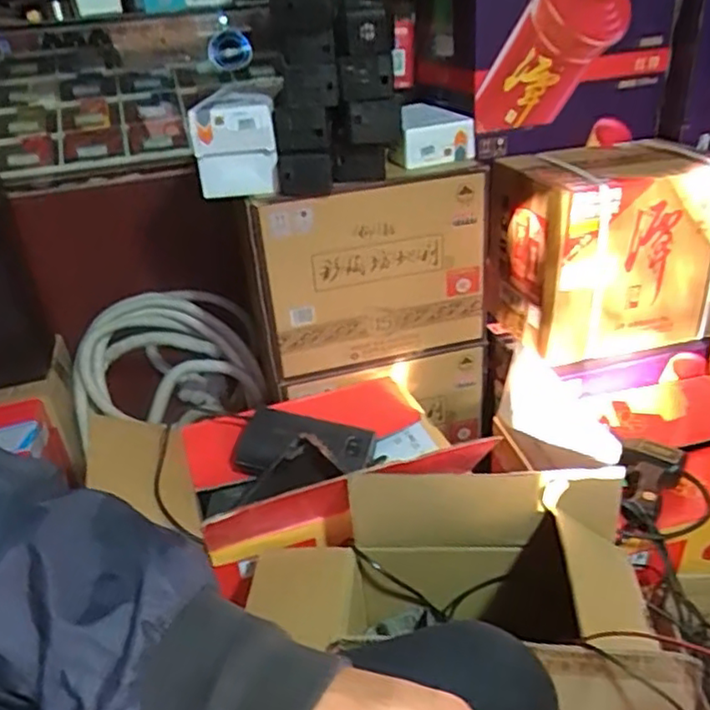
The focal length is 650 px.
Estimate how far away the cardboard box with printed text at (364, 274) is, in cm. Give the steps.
Endpoints: (252, 284), (483, 252)
Actual size ≈ 38.3 cm
Size in the image = √((483 - 252)² + (284 - 252)²) = 233 px
Distance from the camera = focal length × actual size / size in the image = 650 × 38.3 / 233 = 106.8 cm
